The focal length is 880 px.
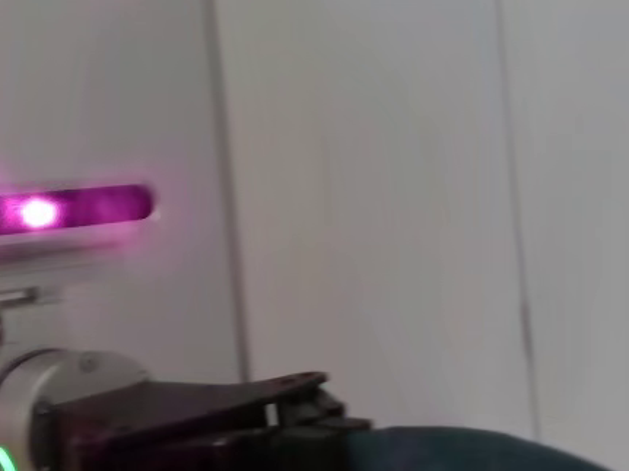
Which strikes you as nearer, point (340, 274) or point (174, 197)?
point (340, 274)

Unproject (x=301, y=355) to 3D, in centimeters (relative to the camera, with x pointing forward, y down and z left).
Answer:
(121.9, 16.5, 1.8)

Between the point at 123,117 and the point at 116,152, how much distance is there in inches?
2.19

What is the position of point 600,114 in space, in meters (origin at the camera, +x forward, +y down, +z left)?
(0.605, -0.082, -0.193)

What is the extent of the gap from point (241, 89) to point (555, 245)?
2.386 ft

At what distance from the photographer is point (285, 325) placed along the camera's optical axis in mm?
1264

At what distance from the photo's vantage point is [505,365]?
755mm

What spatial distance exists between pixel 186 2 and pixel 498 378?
848 millimetres

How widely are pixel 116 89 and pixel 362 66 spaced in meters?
0.578

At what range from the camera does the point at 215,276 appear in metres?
1.420

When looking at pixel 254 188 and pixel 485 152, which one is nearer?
pixel 485 152

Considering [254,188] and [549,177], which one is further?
[254,188]

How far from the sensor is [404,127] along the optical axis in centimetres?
84.2

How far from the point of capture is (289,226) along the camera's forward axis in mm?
1193

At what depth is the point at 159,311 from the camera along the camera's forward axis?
4.610 ft

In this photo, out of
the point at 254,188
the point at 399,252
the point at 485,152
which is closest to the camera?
the point at 485,152

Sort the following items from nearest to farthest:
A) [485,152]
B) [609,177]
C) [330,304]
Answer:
[609,177]
[485,152]
[330,304]

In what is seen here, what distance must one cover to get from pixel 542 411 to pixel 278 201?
0.584 metres

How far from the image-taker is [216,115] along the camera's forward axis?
1.393 meters

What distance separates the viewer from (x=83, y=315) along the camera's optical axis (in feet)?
4.510

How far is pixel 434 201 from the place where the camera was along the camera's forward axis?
0.816m

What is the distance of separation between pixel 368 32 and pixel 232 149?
54.1 centimetres

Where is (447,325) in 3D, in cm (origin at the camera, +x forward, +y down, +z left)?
(82.9, 8.4, -12.3)
